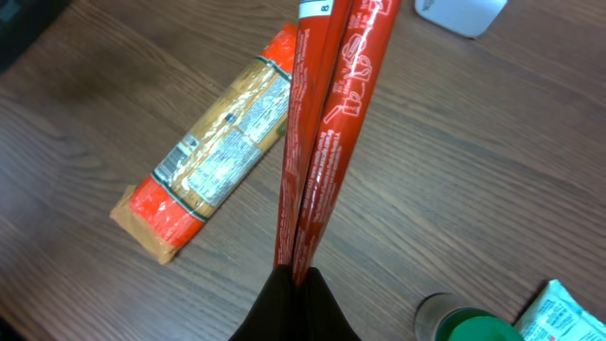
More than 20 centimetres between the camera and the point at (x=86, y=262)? Yes
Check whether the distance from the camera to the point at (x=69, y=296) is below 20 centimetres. No
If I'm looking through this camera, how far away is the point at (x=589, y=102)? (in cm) Approx. 34.7 centimetres
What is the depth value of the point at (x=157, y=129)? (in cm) Approx. 38.1 centimetres
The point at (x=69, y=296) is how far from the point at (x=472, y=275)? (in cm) Approx. 45.0 centimetres
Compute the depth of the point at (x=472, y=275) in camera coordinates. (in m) Approx. 0.322 metres
